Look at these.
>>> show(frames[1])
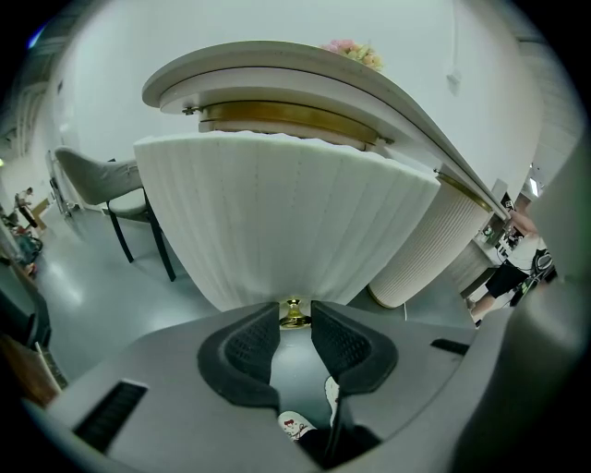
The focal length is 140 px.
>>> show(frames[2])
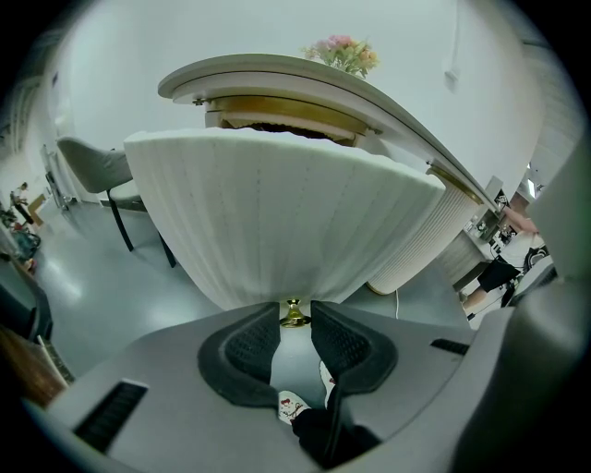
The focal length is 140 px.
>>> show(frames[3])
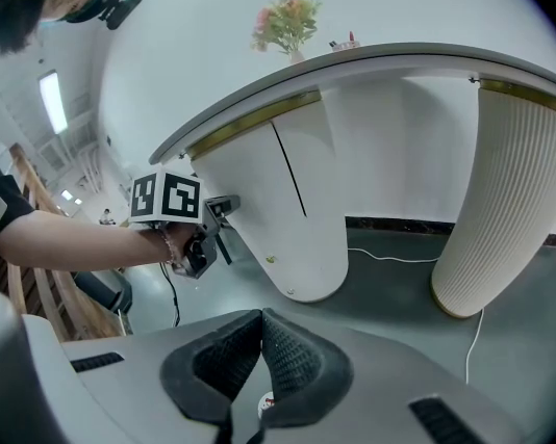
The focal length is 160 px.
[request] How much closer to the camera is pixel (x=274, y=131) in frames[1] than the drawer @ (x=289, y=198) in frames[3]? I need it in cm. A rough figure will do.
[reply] 19 centimetres
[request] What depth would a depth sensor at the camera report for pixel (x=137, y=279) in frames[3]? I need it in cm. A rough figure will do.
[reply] ~145 centimetres
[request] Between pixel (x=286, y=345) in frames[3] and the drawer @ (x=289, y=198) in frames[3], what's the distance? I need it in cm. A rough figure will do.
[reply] ~30 centimetres
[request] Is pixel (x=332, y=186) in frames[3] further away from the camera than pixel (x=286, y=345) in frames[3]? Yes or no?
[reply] yes
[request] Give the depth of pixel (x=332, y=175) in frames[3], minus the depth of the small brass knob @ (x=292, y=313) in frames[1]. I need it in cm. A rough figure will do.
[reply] 27 centimetres
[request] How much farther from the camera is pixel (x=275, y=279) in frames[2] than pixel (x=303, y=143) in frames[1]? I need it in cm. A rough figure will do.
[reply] 4 centimetres
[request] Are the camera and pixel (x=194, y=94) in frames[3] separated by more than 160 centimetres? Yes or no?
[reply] no
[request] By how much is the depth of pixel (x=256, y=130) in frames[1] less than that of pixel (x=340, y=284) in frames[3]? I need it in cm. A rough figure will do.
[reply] 53 centimetres
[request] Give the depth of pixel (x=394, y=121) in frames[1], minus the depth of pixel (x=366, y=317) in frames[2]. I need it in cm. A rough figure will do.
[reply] 3 centimetres
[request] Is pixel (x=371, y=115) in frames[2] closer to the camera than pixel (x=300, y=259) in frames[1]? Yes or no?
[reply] no
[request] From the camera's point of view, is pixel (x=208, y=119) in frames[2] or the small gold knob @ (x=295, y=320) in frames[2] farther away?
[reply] pixel (x=208, y=119) in frames[2]
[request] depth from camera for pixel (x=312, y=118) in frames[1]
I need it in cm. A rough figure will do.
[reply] ~14 centimetres
